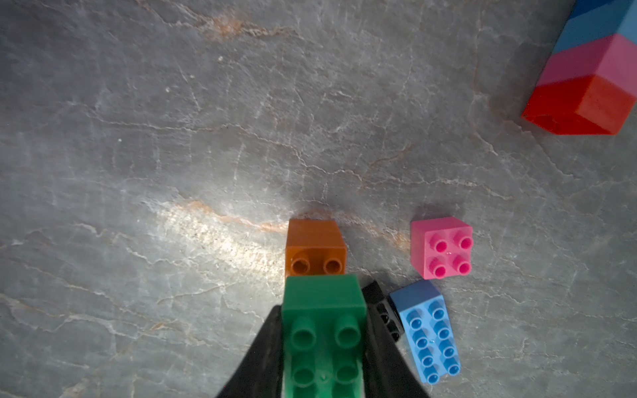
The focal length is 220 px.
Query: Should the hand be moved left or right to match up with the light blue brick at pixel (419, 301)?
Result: Right.
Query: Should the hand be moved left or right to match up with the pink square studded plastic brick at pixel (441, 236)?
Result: Right.
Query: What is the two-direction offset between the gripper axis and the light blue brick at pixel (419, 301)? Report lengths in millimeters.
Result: Right: 67 millimeters and down: 42 millimeters.
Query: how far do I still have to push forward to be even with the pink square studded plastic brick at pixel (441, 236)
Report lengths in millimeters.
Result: Around 52 millimeters.
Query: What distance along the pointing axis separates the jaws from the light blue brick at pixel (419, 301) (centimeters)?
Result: Around 4.4 centimeters.
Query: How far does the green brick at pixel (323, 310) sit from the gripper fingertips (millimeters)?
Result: Around 19 millimeters.
